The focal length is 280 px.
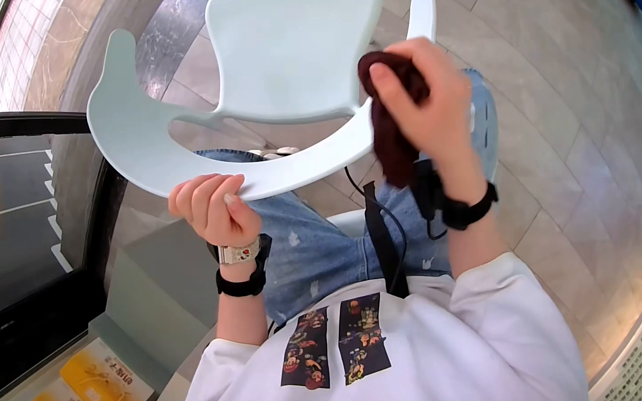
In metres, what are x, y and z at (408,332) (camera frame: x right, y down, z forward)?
(0.090, 0.134, 0.245)

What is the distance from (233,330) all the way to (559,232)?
1.401 metres

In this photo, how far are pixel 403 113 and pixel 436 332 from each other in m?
0.203

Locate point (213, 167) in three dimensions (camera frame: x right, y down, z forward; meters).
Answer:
(-0.124, -0.038, 0.297)

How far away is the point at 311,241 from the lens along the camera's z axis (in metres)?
0.458

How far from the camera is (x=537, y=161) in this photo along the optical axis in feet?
2.863

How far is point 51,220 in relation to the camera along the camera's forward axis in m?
1.627

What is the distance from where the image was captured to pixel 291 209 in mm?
498

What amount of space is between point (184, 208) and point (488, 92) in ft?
1.790

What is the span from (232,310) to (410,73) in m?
0.332

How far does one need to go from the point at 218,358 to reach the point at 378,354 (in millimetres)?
220

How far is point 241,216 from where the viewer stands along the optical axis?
22.9cm

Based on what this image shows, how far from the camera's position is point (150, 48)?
0.955 m

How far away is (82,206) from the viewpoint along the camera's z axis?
120.7cm

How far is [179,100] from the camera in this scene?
3.261ft

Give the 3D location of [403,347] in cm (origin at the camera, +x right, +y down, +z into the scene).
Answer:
(8.1, 14.1, 22.8)

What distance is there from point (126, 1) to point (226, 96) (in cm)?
180.4

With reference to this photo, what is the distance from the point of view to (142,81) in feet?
3.185
